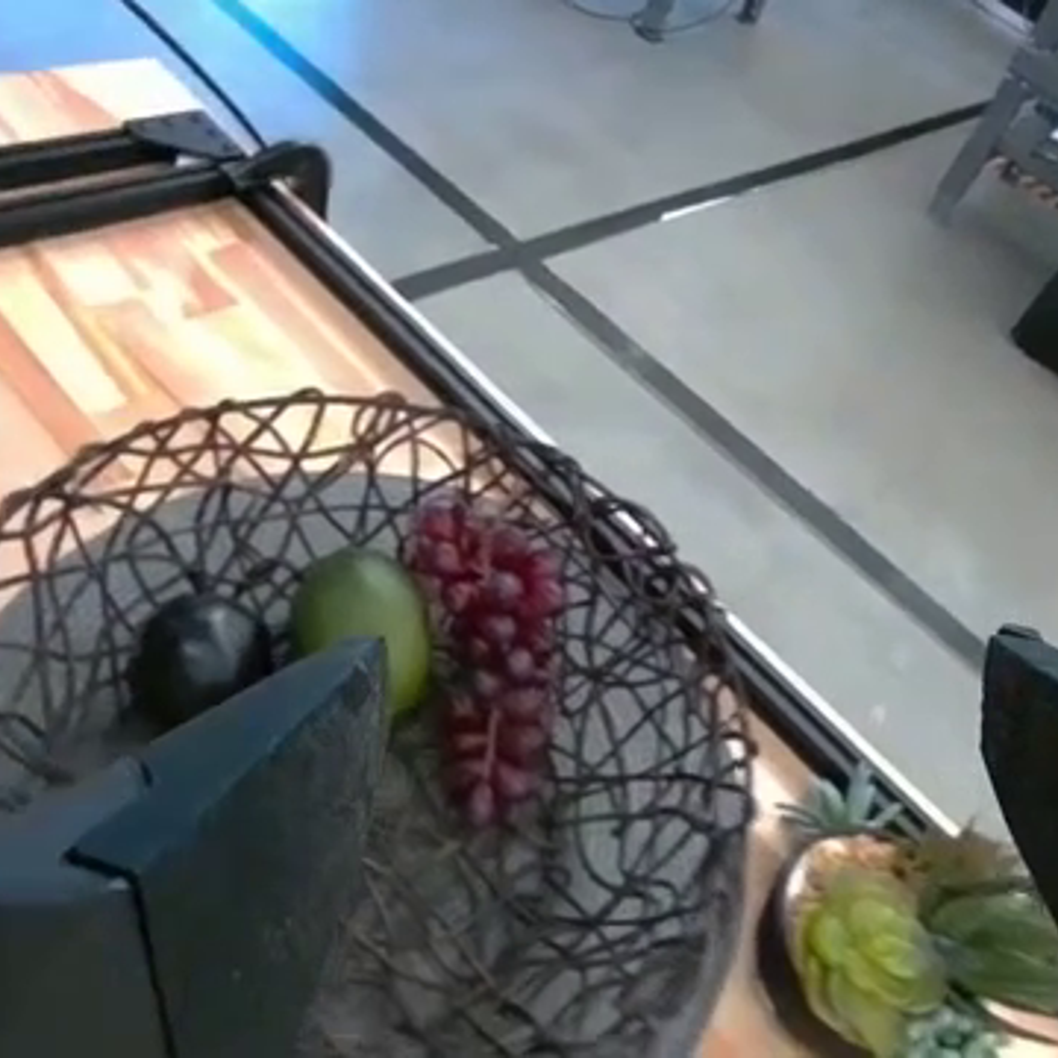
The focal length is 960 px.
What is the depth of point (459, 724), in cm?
42.6
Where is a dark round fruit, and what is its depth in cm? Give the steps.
Location: (198, 653)
Edges: (130, 686), (257, 618)
Apparent span = sqrt((257 - 130)^2 + (686 - 618)^2) = 144 px
Physical span: about 5.8 cm
Distance from the camera = focal length * physical span / apparent span = 960 * 5.8 / 144 = 38.7 cm
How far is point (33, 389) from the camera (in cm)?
54.6
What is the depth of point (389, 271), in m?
2.065
